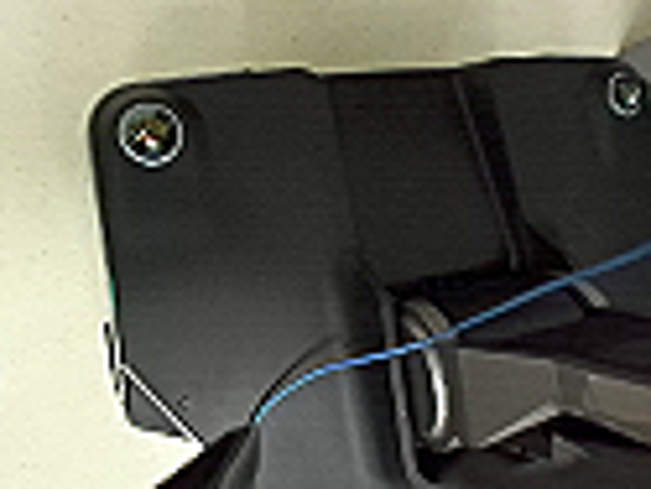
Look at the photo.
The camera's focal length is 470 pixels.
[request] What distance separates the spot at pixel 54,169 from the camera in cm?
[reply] around 65 cm
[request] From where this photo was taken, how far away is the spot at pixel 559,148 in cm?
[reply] around 53 cm
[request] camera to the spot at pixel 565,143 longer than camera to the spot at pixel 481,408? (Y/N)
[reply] Y
